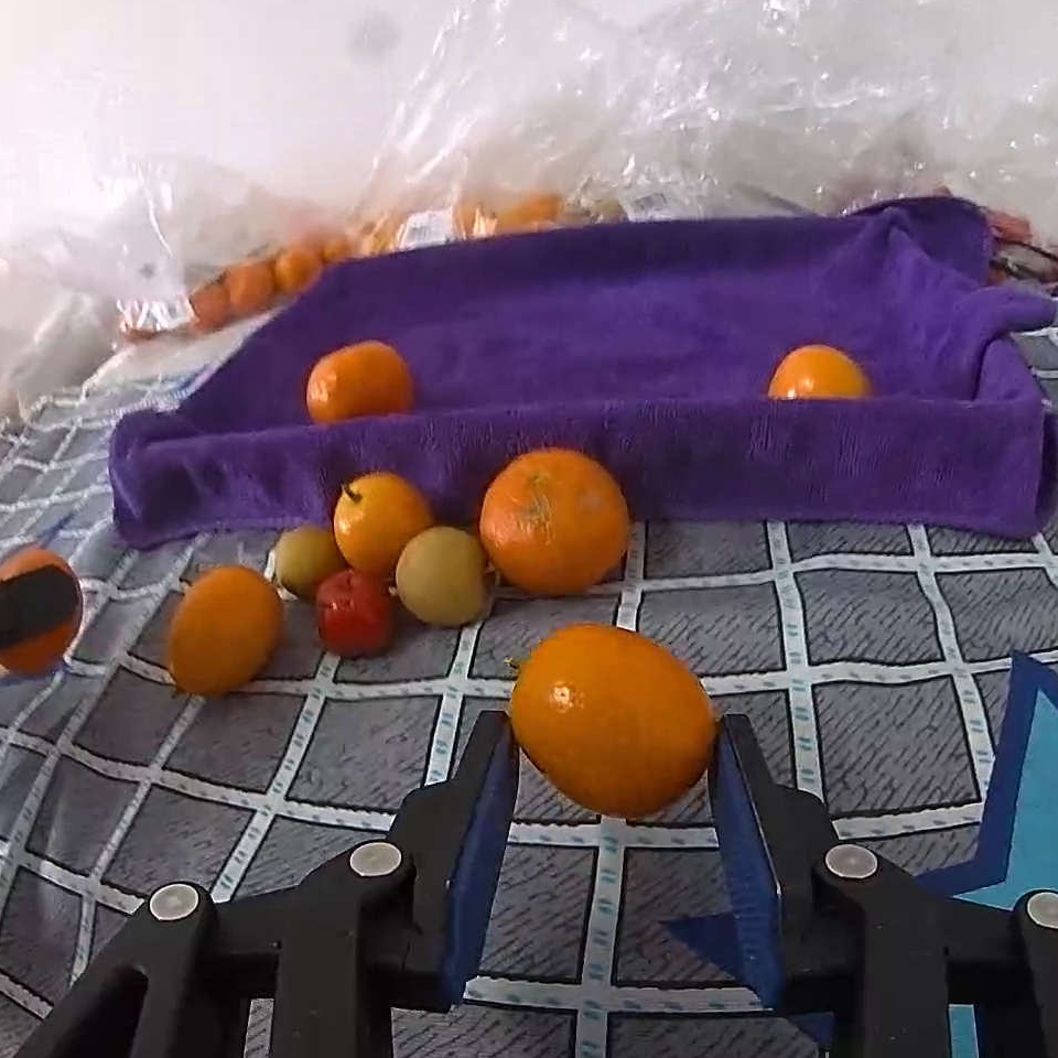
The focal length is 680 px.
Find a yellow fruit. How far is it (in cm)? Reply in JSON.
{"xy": [444, 572], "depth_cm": 17.9}
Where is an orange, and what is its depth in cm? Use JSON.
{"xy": [615, 722], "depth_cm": 10.0}
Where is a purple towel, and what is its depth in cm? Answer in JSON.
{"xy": [634, 344], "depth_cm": 29.2}
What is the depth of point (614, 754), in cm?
9.9
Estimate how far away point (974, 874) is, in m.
0.114
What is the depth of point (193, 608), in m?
0.167
